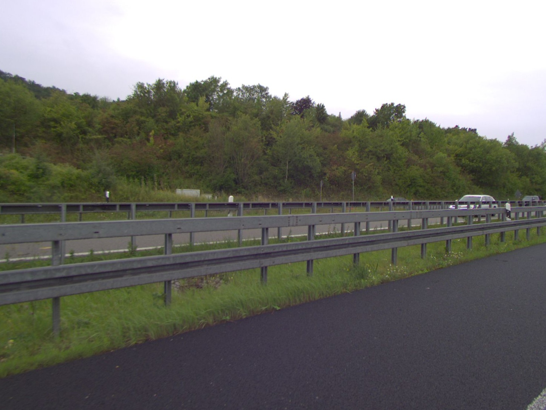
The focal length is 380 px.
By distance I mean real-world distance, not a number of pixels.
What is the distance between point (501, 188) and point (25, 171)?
7560 centimetres

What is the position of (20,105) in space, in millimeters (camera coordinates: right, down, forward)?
(-29541, -11234, 44091)

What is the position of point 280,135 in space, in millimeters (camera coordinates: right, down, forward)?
(925, -8241, 46326)

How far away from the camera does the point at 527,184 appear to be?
74850 millimetres

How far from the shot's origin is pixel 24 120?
43444 millimetres

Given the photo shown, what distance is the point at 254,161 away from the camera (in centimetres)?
5009

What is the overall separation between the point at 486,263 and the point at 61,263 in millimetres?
8648

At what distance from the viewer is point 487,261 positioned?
8.63 meters

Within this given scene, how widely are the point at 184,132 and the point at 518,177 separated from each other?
6479cm

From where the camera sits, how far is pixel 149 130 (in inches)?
1896

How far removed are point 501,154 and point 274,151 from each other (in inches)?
1795

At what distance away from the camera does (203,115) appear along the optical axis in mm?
52108

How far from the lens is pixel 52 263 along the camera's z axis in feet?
22.3

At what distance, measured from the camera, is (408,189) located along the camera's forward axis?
55000mm

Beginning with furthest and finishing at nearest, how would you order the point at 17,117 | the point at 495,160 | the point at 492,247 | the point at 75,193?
the point at 495,160, the point at 17,117, the point at 75,193, the point at 492,247

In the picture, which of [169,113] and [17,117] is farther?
[169,113]

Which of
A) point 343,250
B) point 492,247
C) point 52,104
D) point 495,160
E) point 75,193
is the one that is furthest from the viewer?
point 495,160

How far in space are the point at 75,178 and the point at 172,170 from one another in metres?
25.1

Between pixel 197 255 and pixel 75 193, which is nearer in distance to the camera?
pixel 197 255

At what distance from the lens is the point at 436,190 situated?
5738cm

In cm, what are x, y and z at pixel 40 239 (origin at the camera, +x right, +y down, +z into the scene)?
(-238, 34, 389)

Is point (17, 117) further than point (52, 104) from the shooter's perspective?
No

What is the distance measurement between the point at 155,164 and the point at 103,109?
12724 mm
